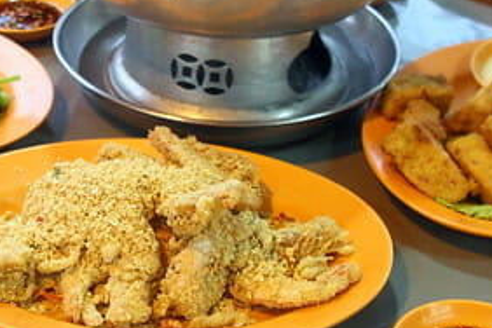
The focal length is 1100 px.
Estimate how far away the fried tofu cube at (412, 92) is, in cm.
86.3
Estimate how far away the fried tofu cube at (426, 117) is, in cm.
84.0
